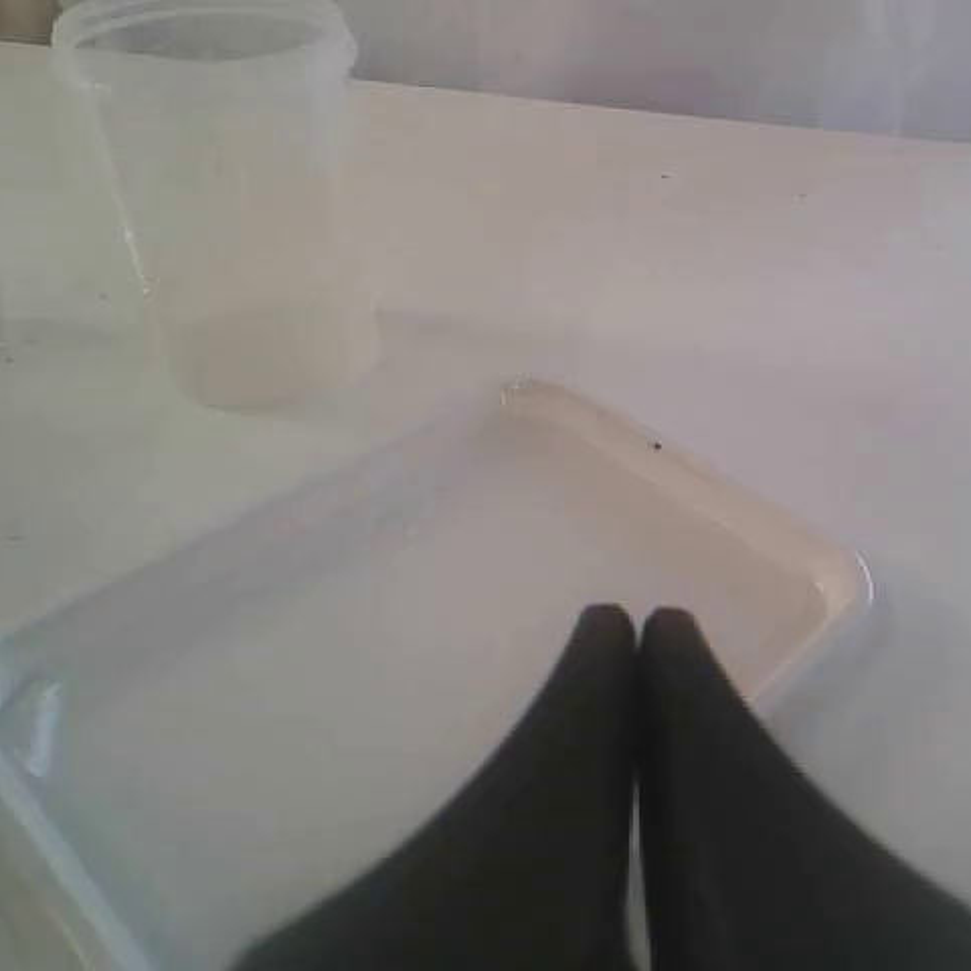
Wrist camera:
Prompt: If the gripper shifted slightly right, as seen from its camera, would its distance to the frosted whitish cup located at <223, 205> become larger or smaller?
Response: larger

Prompt: Would the frosted whitish cup located at <223, 205> be on the left or right hand side of a person looking over the camera's shoulder?
Response: left

